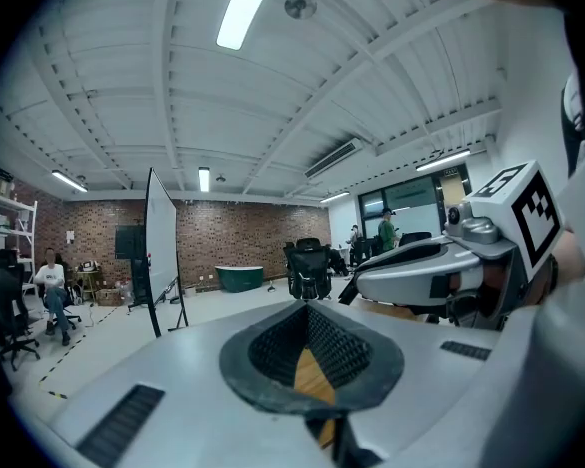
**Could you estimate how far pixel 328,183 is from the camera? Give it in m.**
4.604 m.

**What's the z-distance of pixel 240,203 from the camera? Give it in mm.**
4439 mm.

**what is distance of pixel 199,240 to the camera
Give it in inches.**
148.0 in.

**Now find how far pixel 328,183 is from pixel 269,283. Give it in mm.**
3600 mm.

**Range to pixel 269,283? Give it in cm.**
435.1 cm.

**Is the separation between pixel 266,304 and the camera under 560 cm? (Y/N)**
Y.

